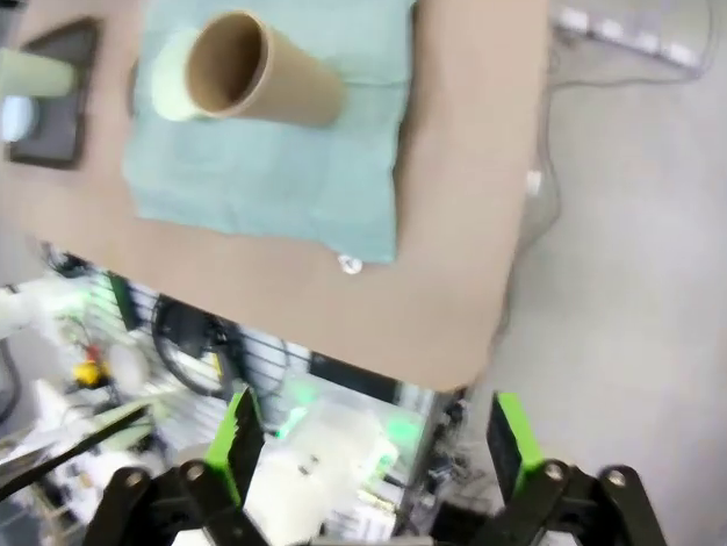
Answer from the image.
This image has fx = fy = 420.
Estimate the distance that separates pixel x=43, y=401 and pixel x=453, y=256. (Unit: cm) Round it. 134cm
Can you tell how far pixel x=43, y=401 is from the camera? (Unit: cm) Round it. 103cm
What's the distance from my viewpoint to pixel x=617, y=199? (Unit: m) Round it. 1.02m
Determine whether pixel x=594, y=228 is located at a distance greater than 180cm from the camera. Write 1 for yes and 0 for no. 0
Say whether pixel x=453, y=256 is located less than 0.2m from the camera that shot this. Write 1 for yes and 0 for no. 0
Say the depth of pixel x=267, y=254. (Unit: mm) 494mm
